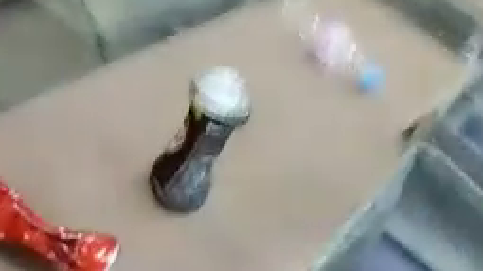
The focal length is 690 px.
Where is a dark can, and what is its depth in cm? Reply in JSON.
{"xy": [199, 143], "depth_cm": 56.8}
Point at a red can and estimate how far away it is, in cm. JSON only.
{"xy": [40, 239], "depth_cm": 50.7}
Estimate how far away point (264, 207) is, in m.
0.664
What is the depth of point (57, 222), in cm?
57.4
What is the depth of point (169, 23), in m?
2.529
